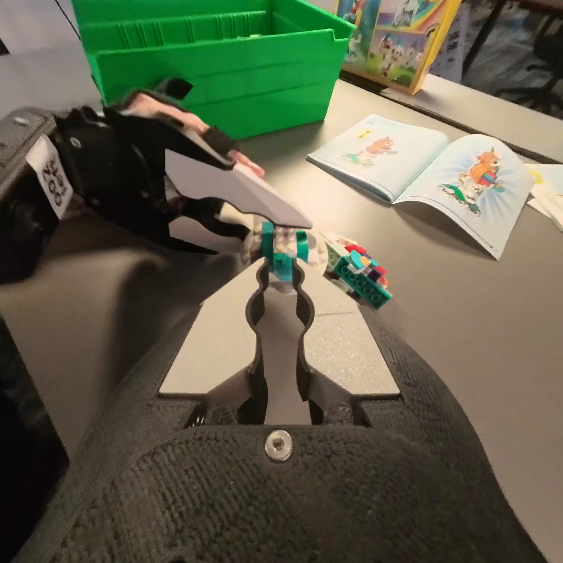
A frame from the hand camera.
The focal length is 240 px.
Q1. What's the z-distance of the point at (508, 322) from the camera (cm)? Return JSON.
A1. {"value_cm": 19.9}

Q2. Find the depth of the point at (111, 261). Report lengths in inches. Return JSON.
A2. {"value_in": 8.4}

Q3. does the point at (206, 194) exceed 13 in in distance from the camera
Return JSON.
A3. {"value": false}

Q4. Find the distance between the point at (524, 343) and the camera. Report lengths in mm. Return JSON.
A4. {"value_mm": 191}

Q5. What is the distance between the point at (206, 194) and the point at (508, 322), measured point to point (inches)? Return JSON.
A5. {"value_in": 10.3}

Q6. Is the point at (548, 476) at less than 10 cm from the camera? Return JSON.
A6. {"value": false}

